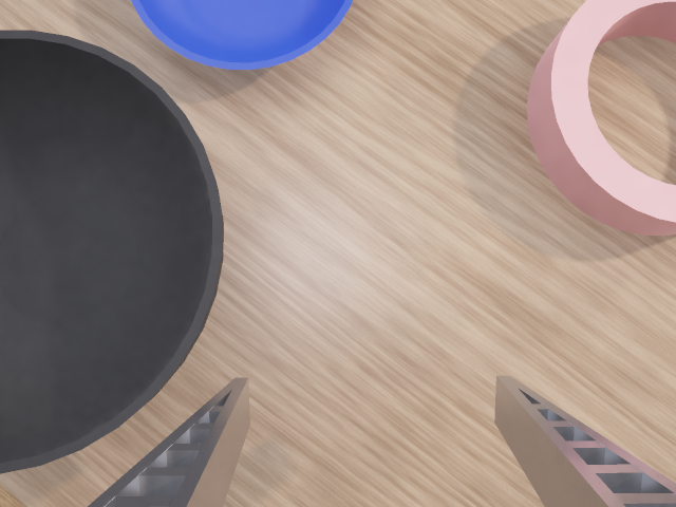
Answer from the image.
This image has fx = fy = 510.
The horizontal and vertical correction to target the bowl at (x=94, y=244) is 108 millimetres left and 41 millimetres up.
The horizontal and vertical correction to target the roll of tape at (x=575, y=127) is 80 millimetres right and 86 millimetres up.
The horizontal and vertical correction to target the spot at pixel (x=331, y=221) is 13 millimetres left and 49 millimetres up.
The horizontal and vertical correction to target the spot at pixel (x=522, y=16) is 71 millimetres right and 138 millimetres up.
